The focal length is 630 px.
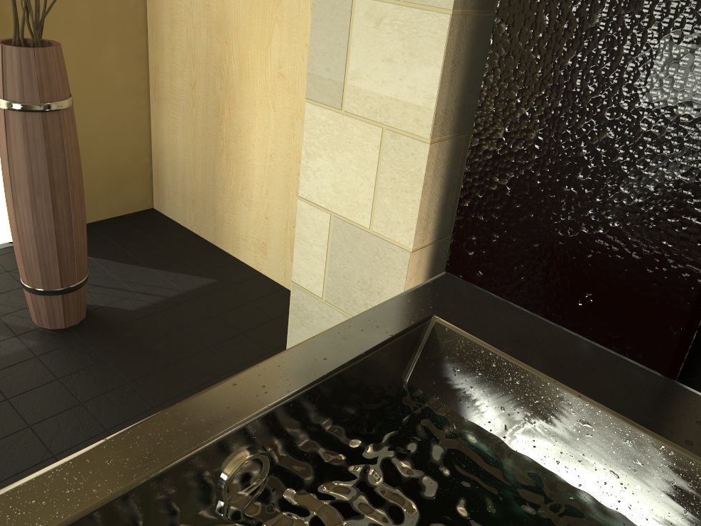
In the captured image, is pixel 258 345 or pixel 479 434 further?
pixel 258 345

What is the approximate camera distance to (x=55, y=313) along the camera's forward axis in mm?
2230

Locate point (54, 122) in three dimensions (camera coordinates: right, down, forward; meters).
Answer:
(-0.91, -0.43, 1.94)

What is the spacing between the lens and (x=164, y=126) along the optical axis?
3007 millimetres

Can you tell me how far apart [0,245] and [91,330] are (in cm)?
83

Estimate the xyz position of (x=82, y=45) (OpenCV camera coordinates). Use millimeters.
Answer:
(-1150, -937, 2699)

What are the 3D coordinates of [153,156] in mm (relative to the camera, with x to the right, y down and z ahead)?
(-989, -534, 3152)

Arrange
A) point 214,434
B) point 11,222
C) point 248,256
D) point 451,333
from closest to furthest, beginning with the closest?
point 214,434
point 451,333
point 11,222
point 248,256

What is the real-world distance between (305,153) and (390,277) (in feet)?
1.52

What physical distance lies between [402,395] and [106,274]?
1882mm

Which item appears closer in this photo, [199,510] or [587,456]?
[199,510]

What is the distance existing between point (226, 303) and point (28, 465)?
99cm

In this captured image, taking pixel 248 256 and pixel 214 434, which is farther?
pixel 248 256

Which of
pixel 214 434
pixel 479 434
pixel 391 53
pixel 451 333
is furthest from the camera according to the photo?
pixel 391 53

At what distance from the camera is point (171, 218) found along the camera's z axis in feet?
10.5

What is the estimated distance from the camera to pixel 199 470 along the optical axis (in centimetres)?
83

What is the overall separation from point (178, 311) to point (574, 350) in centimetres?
171

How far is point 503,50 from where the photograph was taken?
140cm

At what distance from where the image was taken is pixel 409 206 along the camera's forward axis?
1.69 metres

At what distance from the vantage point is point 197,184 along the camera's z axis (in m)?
2.95

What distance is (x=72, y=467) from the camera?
0.77m

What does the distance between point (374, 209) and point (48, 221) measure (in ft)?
3.56

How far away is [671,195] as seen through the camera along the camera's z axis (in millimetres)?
1249
